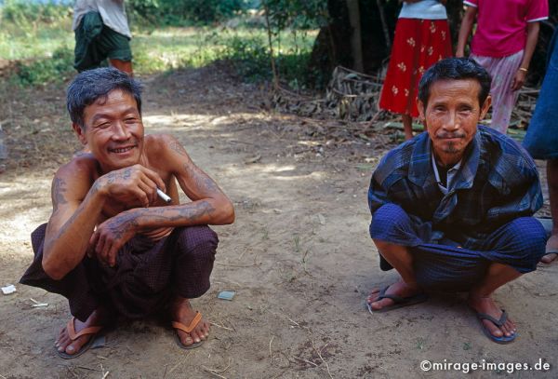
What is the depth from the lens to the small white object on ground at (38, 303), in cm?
261.2
